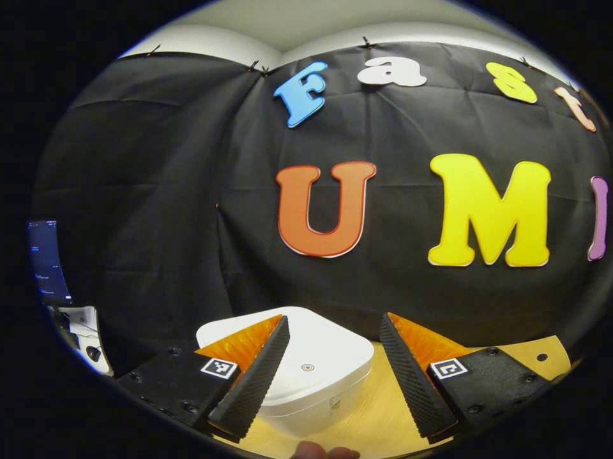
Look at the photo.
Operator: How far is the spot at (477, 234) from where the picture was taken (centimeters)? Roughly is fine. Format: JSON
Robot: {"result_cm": 33}
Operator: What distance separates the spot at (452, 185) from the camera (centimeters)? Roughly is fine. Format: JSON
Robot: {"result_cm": 36}
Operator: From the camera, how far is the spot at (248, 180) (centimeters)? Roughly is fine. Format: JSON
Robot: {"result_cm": 67}
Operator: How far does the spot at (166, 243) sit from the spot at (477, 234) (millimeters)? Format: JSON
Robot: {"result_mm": 932}
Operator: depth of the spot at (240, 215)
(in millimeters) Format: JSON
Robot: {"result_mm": 671}
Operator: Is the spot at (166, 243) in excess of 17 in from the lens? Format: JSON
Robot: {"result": true}
